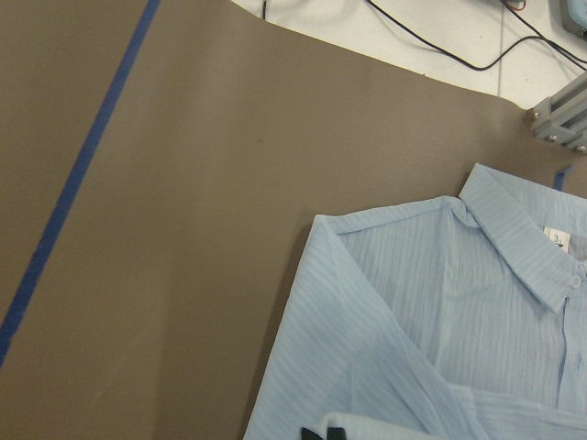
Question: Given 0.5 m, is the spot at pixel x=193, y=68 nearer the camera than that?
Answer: Yes

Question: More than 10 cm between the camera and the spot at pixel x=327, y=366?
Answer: Yes

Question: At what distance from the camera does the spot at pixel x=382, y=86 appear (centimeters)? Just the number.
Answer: 39.2

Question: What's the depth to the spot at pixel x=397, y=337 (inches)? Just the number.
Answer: 12.6

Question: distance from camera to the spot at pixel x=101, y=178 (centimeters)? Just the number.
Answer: 31.0

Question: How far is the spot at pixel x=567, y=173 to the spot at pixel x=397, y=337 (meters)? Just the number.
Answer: 0.242

